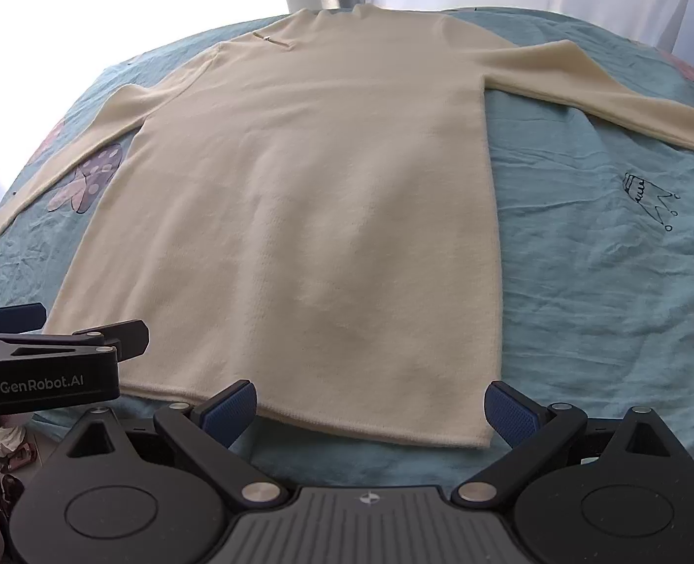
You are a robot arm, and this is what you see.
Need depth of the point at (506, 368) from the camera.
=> That's 0.186 m.
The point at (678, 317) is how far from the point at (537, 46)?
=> roughly 0.315 m
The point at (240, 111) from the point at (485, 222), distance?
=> They're about 0.281 m apart.
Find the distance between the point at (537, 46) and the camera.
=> About 0.302 m.
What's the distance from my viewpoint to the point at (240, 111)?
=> 0.353 m from the camera.
